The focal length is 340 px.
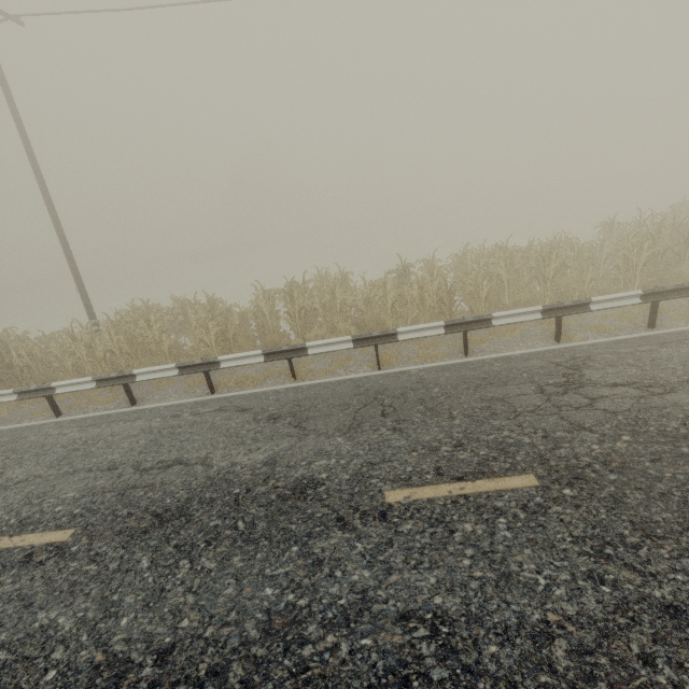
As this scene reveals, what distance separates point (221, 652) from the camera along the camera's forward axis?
293 centimetres

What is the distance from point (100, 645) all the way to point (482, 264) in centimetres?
1193

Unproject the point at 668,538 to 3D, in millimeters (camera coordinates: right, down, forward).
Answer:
(2969, 1784, 3162)

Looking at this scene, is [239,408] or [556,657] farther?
[239,408]

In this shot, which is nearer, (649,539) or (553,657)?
(553,657)

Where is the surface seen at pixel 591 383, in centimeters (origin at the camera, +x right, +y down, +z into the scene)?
(406, 65, 566)

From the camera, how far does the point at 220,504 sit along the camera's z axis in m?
4.51

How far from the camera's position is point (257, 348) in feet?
35.7

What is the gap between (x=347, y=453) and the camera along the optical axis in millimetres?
5031

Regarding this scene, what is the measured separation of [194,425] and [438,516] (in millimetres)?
4857

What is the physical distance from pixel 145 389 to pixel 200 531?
647cm

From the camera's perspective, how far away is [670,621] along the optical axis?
261 cm

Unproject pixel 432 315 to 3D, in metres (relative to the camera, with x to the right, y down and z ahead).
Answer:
(2.47, -0.80, 9.70)

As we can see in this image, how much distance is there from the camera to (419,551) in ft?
11.3

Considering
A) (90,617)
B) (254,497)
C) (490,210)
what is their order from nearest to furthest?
(90,617) → (254,497) → (490,210)

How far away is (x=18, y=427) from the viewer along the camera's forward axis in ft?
26.4

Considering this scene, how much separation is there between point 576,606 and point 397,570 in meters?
1.47

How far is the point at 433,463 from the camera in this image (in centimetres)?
455

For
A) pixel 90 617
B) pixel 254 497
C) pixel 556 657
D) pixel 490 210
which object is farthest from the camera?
pixel 490 210

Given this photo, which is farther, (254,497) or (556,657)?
(254,497)

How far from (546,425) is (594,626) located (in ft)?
8.51

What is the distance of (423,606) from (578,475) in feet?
7.76
